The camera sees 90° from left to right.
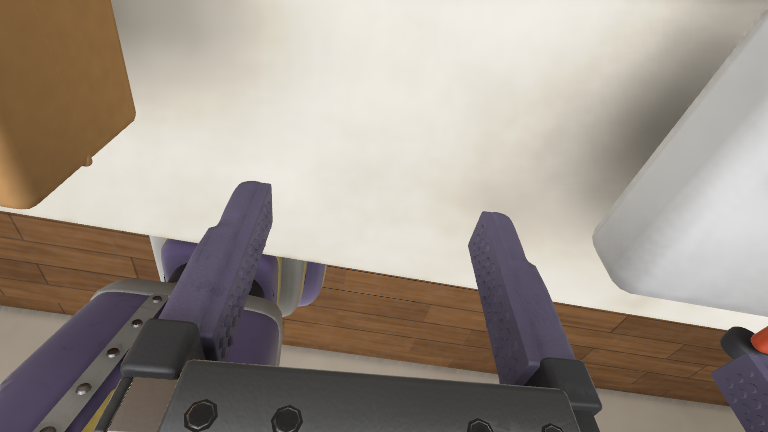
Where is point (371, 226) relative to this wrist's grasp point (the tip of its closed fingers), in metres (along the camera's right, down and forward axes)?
(-0.005, 0.006, 0.092)

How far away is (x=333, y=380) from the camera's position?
0.066 m

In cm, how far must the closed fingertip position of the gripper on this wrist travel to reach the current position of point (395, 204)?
8.1

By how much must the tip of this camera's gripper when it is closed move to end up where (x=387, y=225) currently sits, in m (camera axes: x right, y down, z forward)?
(0.005, 0.006, 0.091)

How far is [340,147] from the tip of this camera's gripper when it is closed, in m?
0.070

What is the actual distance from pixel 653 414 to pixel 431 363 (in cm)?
109.7

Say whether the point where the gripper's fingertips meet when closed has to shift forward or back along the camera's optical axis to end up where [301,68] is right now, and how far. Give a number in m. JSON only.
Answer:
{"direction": "forward", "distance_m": 0.034}

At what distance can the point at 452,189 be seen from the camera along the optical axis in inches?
8.01

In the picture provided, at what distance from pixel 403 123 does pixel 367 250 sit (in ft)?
0.287

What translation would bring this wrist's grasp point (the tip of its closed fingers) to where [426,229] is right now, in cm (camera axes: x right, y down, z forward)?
(2.7, 0.8, 9.2)

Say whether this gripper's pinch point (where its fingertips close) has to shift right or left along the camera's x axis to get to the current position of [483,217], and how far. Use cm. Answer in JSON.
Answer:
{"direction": "right", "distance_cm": 3.5}

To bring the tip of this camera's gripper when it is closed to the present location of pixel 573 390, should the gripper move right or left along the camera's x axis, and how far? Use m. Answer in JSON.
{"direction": "right", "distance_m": 0.043}

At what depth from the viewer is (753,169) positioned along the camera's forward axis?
0.335 ft

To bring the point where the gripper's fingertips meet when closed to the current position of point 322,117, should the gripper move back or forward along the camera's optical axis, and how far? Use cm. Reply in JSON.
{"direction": "forward", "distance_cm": 4.8}

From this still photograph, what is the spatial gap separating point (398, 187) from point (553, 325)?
121 mm

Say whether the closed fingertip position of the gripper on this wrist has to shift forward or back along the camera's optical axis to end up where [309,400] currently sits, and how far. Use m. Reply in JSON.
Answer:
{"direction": "back", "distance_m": 0.068}

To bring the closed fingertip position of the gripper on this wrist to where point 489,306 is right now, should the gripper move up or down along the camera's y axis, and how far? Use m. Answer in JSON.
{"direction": "down", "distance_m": 0.026}

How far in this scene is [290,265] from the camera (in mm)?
517

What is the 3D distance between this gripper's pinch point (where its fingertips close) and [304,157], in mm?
79

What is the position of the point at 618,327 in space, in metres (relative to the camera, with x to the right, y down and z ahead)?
(0.939, 0.447, 1.534)
